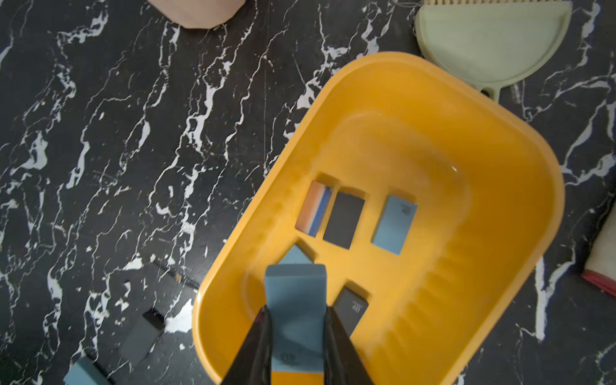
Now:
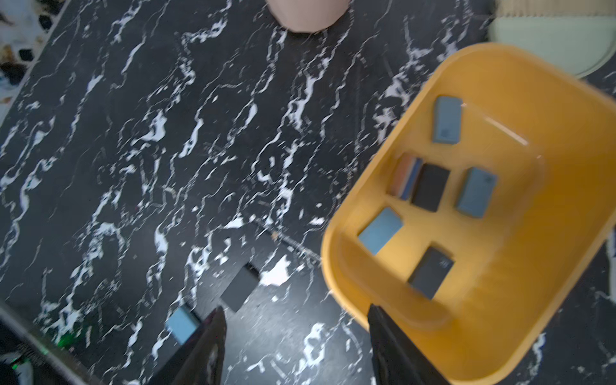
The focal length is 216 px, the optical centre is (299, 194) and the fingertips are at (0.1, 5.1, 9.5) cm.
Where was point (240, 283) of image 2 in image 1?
[140, 334]
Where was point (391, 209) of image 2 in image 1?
[299, 247]
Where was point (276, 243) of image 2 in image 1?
[180, 285]
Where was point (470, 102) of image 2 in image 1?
[387, 116]
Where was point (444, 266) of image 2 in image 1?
[356, 310]
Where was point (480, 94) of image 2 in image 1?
[393, 109]
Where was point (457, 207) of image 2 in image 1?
[373, 242]
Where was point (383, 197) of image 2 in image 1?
[294, 232]
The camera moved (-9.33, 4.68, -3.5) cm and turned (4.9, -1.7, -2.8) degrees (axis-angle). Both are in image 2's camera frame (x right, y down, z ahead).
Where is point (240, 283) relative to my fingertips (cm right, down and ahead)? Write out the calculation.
In image 1: (140, 334)
Lens distortion: small
With the camera's turn undone = (140, 334) rotated by (-4.9, 1.7, 2.8) degrees = (133, 350)
Disparity in x = 133 - 240 = -107 px
Pixels from centre = 133 - 299 = -166 px
Depth = (focal length * move right - pixels from centre * move ahead) / disparity = (216 * (-9.33) - (-166) * (-3.5)) / (-107) = (-2015.28 - 581) / (-107) = -2596.28 / (-107) = 24.3 cm
Right of the camera ~ -6.6 cm
Down from the camera ~ 9.4 cm
From the fingertips = (right, down, depth) - fingertips = (-6.6, 9.4, 24.3) - (0.1, 5.1, 9.5) = (-6.7, 4.3, 14.8) cm
Between the fingers? no
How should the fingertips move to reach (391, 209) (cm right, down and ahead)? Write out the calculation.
In image 1: (299, 247)
Lens distortion: small
With the camera's turn undone = (299, 247) rotated by (-4.9, 1.7, 2.8) degrees = (302, 267)
Disparity in x = 302 - 391 = -89 px
Pixels from centre = 302 - 299 = 3 px
Depth = (focal length * move right - pixels from centre * move ahead) / disparity = (216 * (-9.33) - 3 * (-3.5)) / (-89) = (-2015.28 - (-10.5)) / (-89) = -2004.78 / (-89) = 22.5 cm
Right of the camera = (x - centre x) * depth / focal length = (391 - 299) * 22.5 / 216 = 9.6 cm
Down from the camera = (y - centre y) * depth / focal length = (209 - 194) * 22.5 / 216 = 1.6 cm
From the fingertips = (right, down, depth) - fingertips = (9.6, 1.6, 22.5) - (0.1, 5.1, 9.5) = (9.5, -3.5, 13.0) cm
Between the fingers? no
